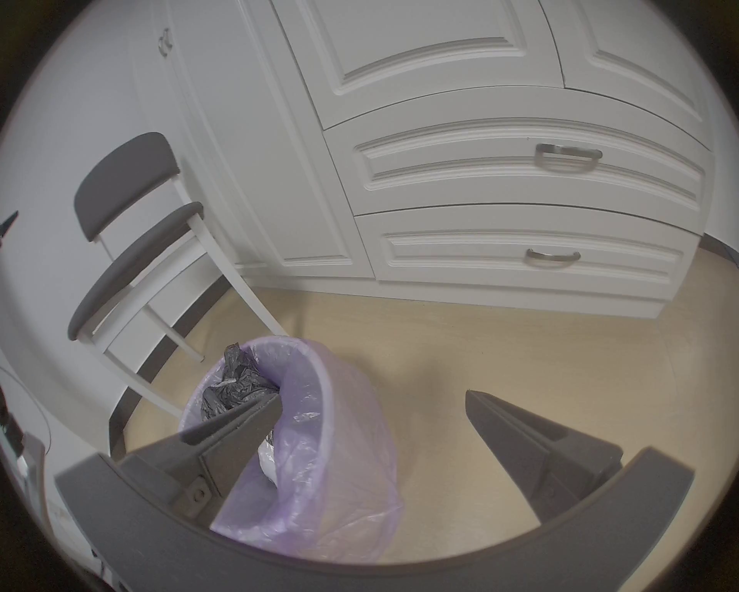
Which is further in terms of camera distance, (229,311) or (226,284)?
(226,284)

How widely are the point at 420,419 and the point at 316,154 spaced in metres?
0.546

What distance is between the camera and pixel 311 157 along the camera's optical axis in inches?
13.68

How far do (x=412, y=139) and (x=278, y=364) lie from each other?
37.8cm

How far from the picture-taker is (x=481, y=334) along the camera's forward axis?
409 mm

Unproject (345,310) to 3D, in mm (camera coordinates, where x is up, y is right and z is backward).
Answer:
(-44, -76, -608)

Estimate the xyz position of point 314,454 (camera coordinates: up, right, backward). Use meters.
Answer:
(-0.121, -0.042, -0.126)

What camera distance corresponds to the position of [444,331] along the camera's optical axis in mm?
448

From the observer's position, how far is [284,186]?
424mm

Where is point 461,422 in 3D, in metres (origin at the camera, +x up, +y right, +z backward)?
(-0.224, 0.163, -0.297)

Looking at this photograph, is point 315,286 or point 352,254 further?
point 315,286

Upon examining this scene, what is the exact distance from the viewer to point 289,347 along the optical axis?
0.706ft

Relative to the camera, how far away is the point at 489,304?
1.458ft

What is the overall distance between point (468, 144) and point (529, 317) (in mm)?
390

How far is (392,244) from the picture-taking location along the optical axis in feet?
1.417

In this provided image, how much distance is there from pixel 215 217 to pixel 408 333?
0.830 meters

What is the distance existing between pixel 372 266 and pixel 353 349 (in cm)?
21.5

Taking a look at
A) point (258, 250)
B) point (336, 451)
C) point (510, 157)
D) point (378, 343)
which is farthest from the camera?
point (258, 250)

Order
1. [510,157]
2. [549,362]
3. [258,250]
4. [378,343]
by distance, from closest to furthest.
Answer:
[510,157]
[549,362]
[378,343]
[258,250]

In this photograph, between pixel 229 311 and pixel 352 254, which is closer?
pixel 352 254

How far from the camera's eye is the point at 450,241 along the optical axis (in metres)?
0.371

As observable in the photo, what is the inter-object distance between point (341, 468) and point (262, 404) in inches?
4.47

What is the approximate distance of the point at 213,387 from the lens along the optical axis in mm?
217
